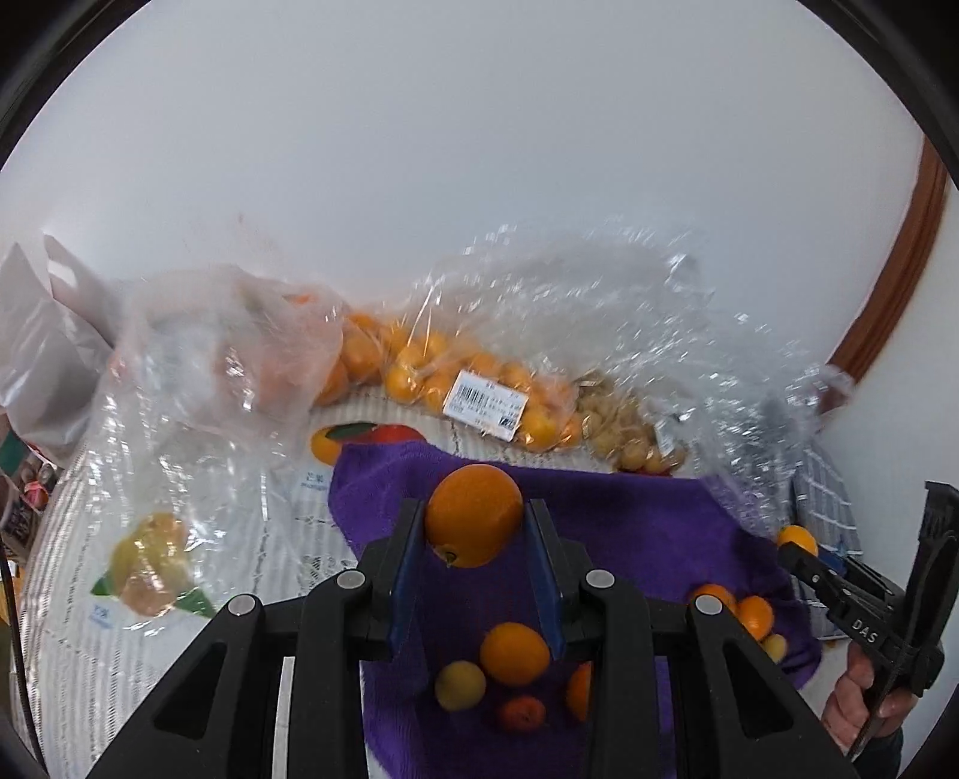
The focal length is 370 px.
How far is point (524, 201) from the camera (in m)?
0.274
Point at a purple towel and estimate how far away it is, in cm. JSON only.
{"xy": [624, 522], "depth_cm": 25.7}
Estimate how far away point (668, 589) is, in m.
0.221
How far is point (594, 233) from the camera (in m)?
0.290
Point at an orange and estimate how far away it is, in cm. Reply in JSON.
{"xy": [475, 523], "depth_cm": 10.7}
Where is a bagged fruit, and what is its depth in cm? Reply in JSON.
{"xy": [480, 393], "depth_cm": 28.8}
